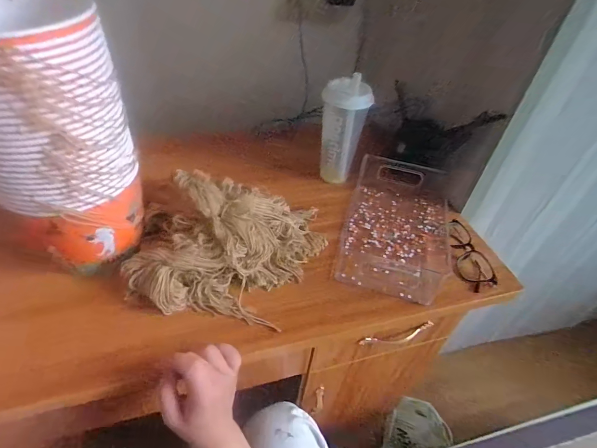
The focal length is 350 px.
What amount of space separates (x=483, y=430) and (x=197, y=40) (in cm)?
105.3

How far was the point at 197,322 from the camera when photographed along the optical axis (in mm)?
462

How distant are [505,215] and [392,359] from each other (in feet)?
1.72

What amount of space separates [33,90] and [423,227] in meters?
0.56

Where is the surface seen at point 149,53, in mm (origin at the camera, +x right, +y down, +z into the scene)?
(-297, -338, 693)

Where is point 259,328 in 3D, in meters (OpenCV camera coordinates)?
(-0.052, 0.138, 0.463)

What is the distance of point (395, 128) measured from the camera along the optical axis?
2.483ft

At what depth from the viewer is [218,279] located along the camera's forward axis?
0.48 metres

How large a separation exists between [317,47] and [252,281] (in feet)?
2.24

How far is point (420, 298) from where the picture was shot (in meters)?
0.49

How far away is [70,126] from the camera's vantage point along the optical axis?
35.0 cm

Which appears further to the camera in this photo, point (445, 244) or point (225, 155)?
point (225, 155)

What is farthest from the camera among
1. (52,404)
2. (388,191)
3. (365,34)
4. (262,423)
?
(365,34)

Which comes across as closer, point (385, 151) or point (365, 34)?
point (385, 151)

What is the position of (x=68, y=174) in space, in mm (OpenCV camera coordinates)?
(-246, -53, 373)

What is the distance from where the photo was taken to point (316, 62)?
0.92 m

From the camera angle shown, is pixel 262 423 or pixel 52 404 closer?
pixel 52 404

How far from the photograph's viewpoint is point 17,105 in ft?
1.02

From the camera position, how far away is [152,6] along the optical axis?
0.67 m

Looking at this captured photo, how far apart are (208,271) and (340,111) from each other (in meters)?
0.34

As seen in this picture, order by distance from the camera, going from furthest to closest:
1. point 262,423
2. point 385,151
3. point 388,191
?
point 385,151, point 388,191, point 262,423

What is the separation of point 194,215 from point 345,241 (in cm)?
24.2

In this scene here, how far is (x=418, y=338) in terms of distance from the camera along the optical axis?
0.62 metres
